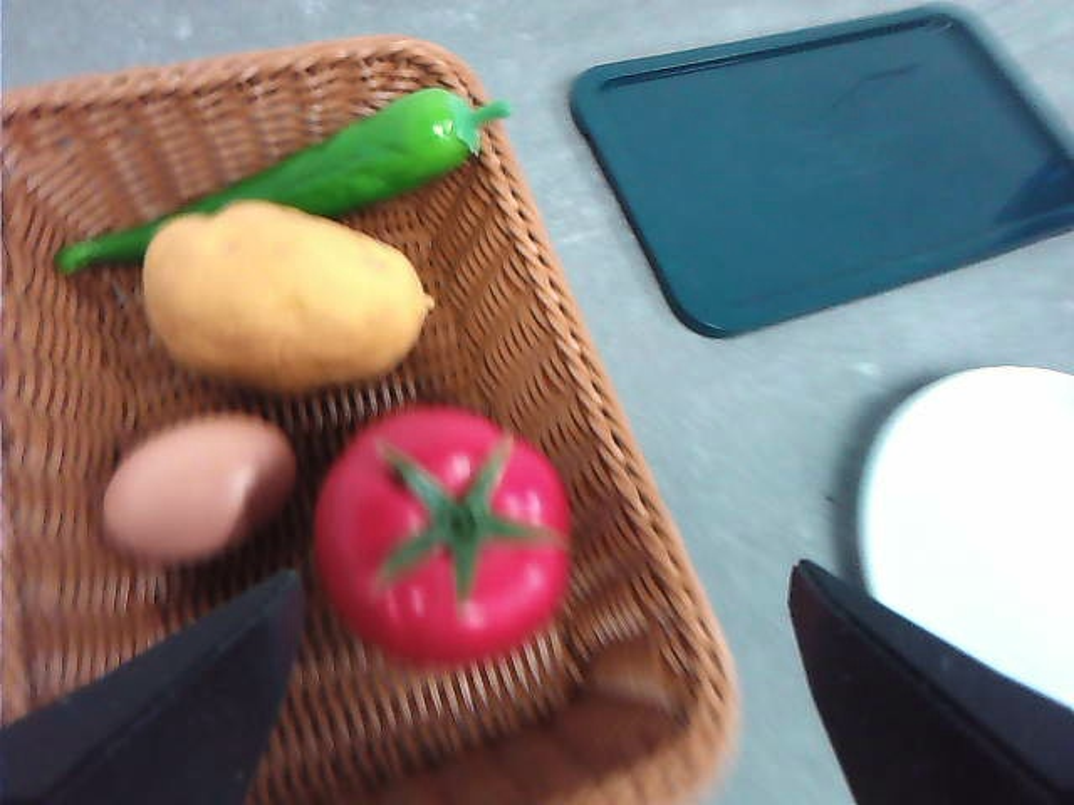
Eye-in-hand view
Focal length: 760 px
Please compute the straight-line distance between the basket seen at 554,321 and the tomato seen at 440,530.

9.1 centimeters

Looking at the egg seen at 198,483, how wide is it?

4.2 centimeters

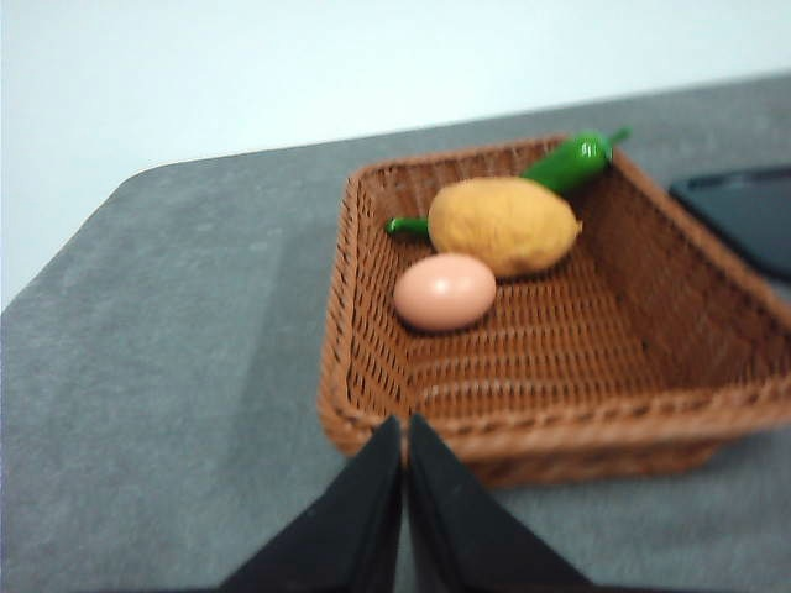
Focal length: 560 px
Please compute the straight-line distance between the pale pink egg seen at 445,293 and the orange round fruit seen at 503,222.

6.1 centimeters

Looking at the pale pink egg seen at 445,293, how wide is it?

5.8 centimeters

